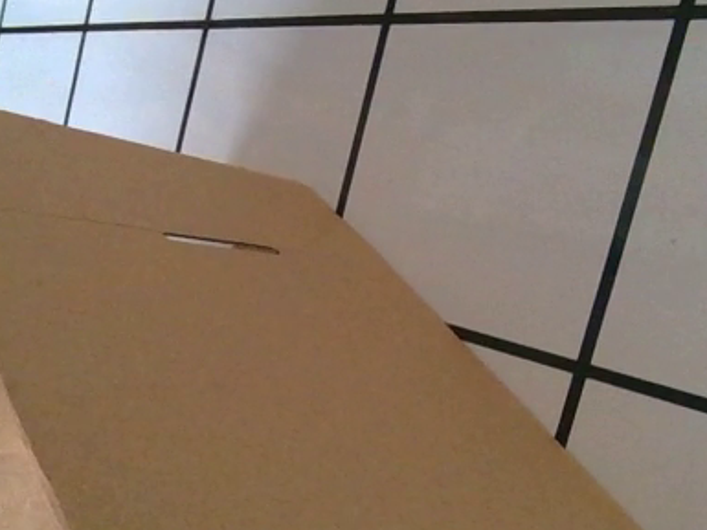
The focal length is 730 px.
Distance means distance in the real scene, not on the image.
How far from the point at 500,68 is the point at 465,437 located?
0.12m

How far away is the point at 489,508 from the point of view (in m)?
0.16

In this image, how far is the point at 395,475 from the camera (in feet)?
0.48

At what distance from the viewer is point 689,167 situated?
0.659ft

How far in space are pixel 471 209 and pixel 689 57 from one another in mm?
72

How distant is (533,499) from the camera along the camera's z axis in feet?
0.56

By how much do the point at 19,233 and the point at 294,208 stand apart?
11.5 centimetres

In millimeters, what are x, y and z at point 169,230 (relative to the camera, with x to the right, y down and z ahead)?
(-48, -9, 187)

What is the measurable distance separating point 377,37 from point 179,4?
0.398ft

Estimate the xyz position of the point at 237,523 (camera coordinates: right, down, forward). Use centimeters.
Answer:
(-1.8, 4.1, 11.1)

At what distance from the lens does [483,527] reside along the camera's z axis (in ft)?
0.49

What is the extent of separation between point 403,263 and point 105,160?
0.335 feet

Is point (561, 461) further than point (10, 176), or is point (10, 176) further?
point (561, 461)

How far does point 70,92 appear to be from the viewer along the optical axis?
0.39 metres

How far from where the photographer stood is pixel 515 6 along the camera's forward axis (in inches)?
9.42

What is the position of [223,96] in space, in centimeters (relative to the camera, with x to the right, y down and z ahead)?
(-5.6, -7.2, 31.6)

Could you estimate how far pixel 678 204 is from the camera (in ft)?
0.66

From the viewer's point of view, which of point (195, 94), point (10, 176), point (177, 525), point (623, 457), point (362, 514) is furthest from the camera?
point (195, 94)

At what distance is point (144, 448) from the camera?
0.11 meters

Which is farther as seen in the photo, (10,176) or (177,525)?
(10,176)

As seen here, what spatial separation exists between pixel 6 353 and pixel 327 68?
19.3 centimetres

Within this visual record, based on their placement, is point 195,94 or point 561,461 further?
point 195,94

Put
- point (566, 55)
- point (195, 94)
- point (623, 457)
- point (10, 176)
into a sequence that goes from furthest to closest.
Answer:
1. point (195, 94)
2. point (566, 55)
3. point (623, 457)
4. point (10, 176)
